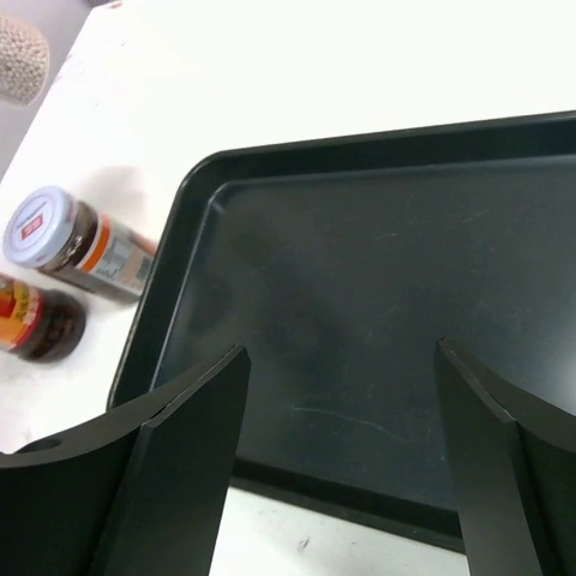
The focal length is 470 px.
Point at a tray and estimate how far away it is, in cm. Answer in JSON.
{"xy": [415, 323], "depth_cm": 28.9}
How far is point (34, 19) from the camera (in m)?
0.655
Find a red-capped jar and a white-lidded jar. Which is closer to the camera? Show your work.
Red-capped jar: pixel (24, 318), depth ≈ 37.1 cm
White-lidded jar: pixel (72, 246), depth ≈ 33.1 cm
Compare the depths: 33.1 < 37.1
Answer: white-lidded jar
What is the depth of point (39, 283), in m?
0.468
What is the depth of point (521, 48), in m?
0.329
